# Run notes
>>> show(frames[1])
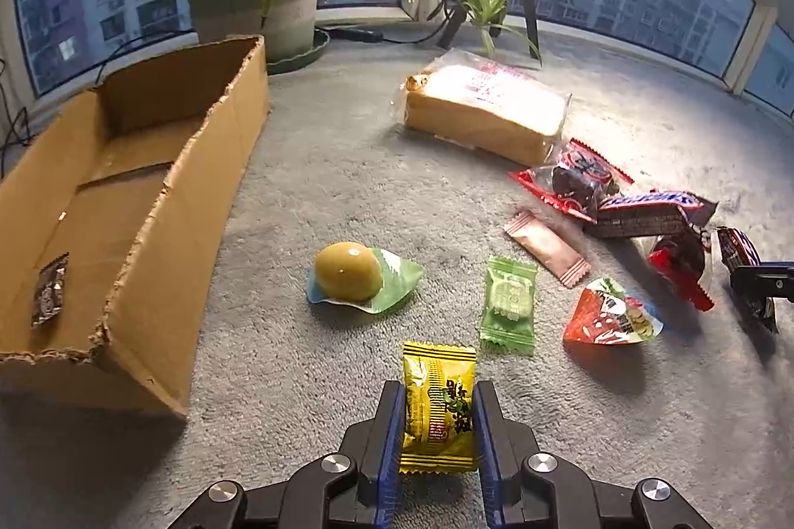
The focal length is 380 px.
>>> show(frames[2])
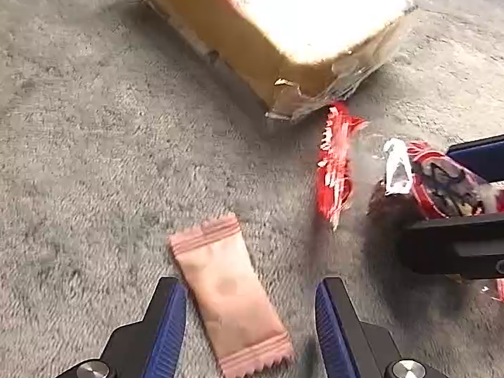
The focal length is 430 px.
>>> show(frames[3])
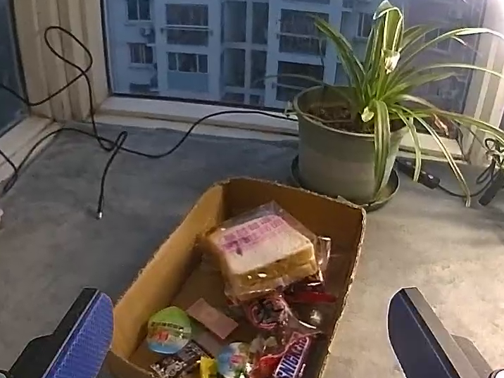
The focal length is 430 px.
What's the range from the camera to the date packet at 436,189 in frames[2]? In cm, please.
About 13.7 cm.
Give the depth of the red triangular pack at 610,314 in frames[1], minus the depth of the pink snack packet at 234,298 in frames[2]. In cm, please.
3.0 cm.
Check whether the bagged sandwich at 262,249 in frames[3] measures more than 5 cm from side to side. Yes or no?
Yes.
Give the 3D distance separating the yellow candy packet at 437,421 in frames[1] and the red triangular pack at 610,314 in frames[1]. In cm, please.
About 9.4 cm.
